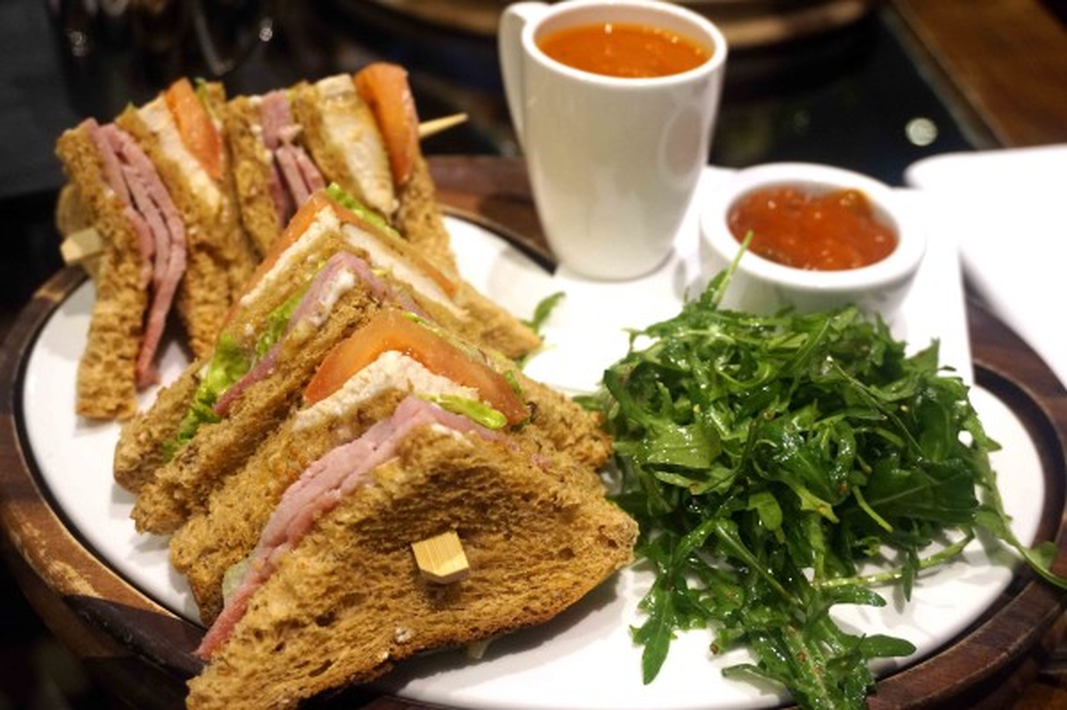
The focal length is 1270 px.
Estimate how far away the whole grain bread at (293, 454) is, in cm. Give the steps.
Endpoints: (170, 554), (568, 398)
Physical size: about 11.4 cm
Size in pixels = sqrt((568 - 170)^2 + (554 - 398)^2) = 427 px
Depth = focal length * physical size / size in pixels = 1270 * 11.4 / 427 = 33.9 cm
